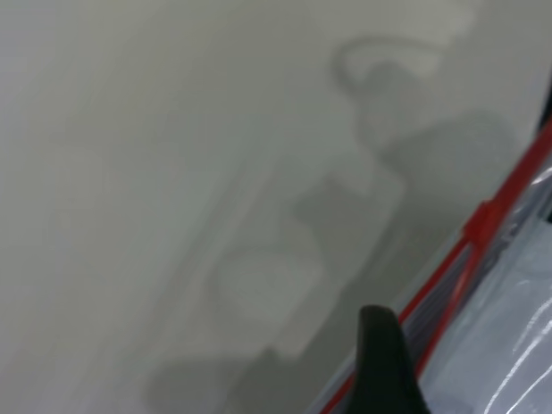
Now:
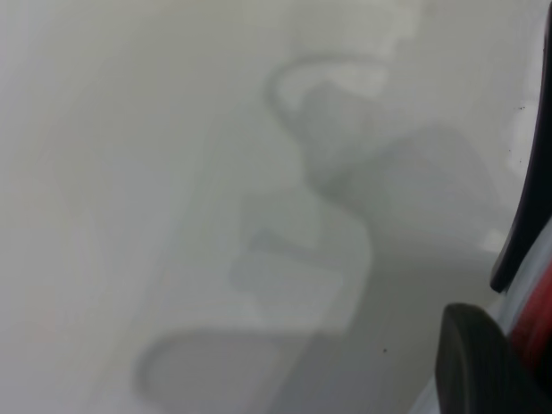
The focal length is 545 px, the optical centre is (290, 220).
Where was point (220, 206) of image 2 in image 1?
[289, 156]
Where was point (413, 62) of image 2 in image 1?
[466, 53]
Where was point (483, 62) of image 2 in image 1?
[528, 59]
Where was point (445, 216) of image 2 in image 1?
[483, 184]
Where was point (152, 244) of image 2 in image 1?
[231, 180]
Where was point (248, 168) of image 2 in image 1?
[316, 127]
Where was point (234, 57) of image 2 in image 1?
[312, 34]
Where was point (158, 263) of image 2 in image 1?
[235, 196]
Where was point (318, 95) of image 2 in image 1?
[381, 72]
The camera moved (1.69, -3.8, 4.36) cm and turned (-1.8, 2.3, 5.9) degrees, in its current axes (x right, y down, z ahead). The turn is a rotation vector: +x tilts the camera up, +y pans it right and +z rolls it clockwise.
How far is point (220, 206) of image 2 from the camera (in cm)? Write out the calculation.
Same point in image 1: (289, 156)
Lens distortion: small
Corrected for the turn = (289, 156) rotated by (1.8, -2.3, -5.9) degrees = (260, 140)
Parallax in y = 140 - 206 = -66 px
Pixels from centre = 140 - 220 = -80 px
Depth = (focal length · move down - pixels from centre · move ahead) / parallax = (545 · (-3.8) - (-80) · 4.36) / (-66) = (-2071 - (-348.8)) / (-66) = -1722.2 / (-66) = 26.1 cm
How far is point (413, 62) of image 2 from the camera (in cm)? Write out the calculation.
Same point in image 1: (466, 53)
Lens distortion: small
Corrected for the turn = (466, 53) rotated by (1.8, -2.3, -5.9) degrees = (425, 20)
Parallax in y = 20 - 62 = -42 px
Pixels from centre = 20 - 220 = -200 px
Depth = (focal length · move down - pixels from centre · move ahead) / parallax = (545 · (-3.8) - (-200) · 4.36) / (-42) = (-2071 - (-872)) / (-42) = -1199 / (-42) = 28.5 cm
